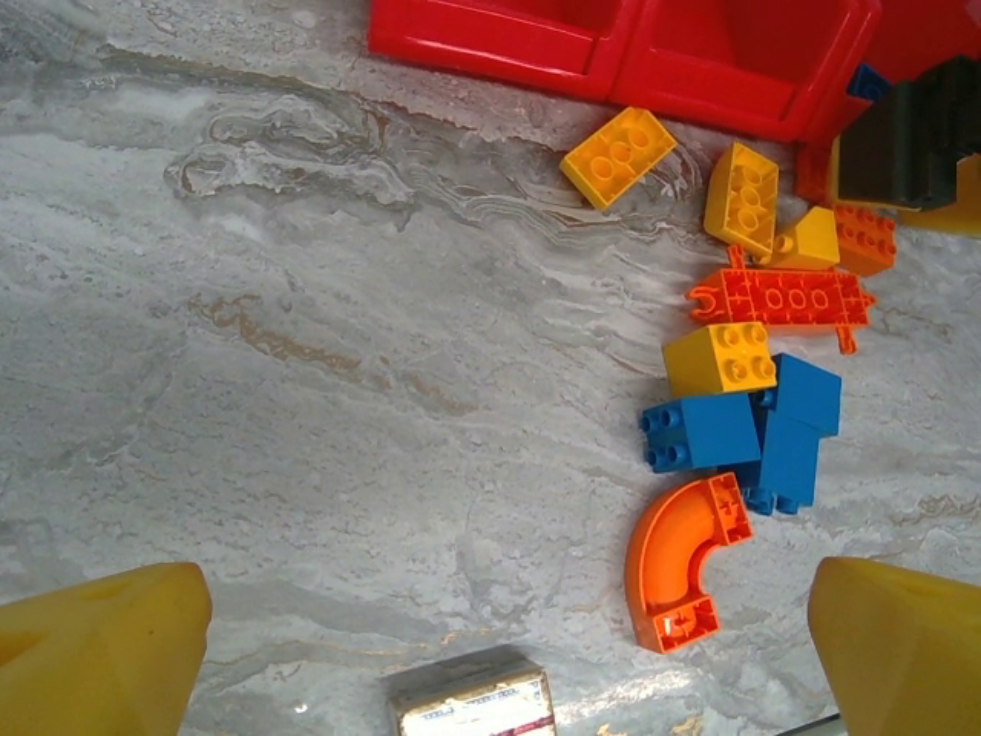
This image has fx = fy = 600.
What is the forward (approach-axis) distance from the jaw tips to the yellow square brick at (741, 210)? Something like 0.257 meters.
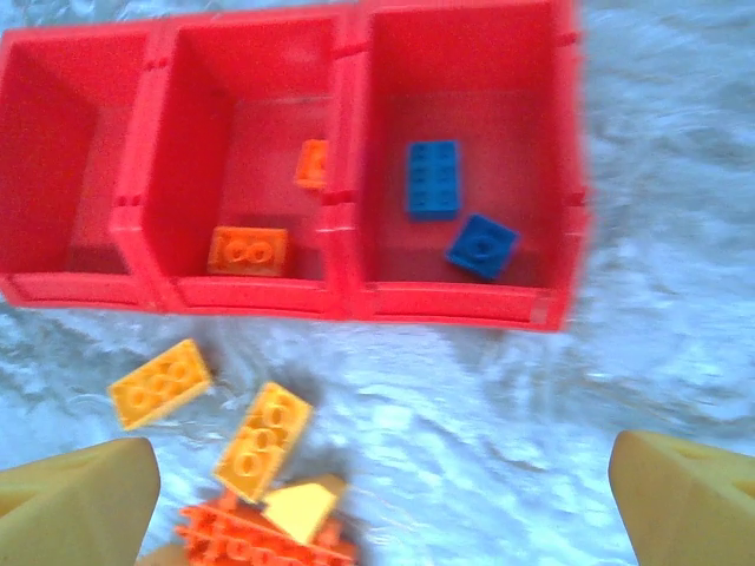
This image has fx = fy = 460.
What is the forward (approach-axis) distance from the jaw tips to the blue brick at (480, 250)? Something like 0.189 meters.
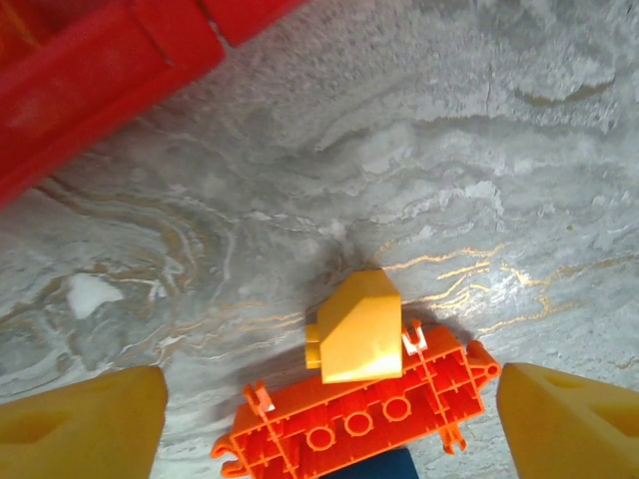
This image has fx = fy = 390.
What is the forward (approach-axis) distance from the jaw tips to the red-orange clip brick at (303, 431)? Something like 0.041 meters.
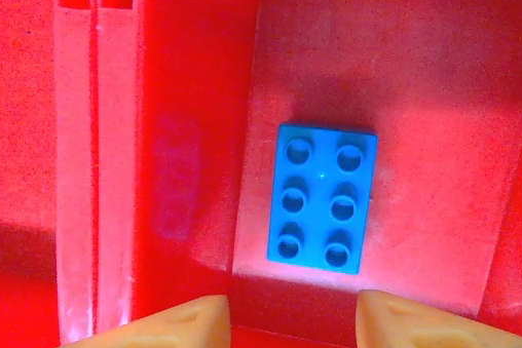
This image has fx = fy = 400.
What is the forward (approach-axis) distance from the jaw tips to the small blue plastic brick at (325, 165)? Something like 0.047 meters.
